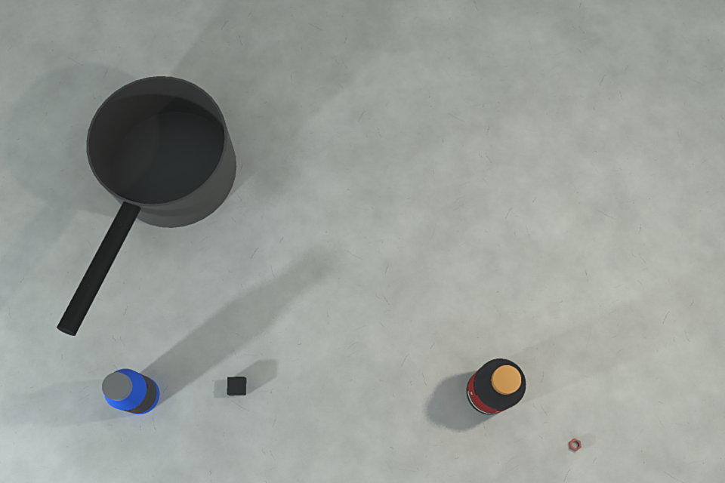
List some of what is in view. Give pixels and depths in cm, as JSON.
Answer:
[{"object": "bottle", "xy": [131, 392], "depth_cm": 91.9}, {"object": "cube", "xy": [236, 386], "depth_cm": 99.4}]

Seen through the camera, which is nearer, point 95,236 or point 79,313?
point 79,313

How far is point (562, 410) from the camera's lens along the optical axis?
100.7cm

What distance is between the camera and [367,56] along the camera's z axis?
1138mm

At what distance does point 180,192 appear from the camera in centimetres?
107.9

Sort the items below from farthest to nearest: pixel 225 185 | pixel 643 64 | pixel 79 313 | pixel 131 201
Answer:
pixel 643 64 → pixel 225 185 → pixel 131 201 → pixel 79 313

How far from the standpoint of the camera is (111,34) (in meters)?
1.148

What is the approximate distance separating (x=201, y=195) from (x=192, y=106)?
0.151 metres

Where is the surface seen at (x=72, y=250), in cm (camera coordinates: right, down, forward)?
(-37.1, 1.1, 106.2)

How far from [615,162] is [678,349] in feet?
0.835

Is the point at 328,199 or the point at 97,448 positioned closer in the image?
the point at 97,448

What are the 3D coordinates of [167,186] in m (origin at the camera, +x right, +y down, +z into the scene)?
(-0.255, -0.072, 1.082)

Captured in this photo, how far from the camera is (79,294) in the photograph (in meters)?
0.926

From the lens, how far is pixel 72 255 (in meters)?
1.061

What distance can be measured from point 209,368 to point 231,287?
0.105 meters

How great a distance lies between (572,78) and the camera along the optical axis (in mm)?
1129

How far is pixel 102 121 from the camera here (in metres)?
1.029

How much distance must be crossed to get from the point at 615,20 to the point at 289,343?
63.2 centimetres
